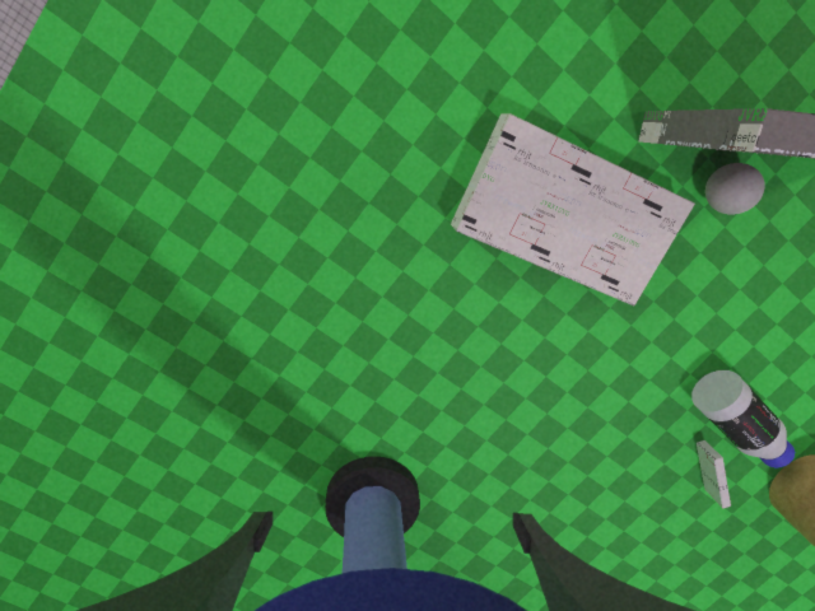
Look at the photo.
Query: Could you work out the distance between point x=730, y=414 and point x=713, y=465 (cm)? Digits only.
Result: 7.0
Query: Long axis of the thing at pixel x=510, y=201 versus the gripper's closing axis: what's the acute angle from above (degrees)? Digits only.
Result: 22
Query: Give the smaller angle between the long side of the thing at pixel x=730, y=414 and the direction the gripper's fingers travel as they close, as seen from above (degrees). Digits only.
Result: 42
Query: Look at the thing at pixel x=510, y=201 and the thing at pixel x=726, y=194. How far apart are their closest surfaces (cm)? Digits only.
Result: 1.7
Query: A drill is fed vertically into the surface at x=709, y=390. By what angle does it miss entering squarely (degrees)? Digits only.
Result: 90
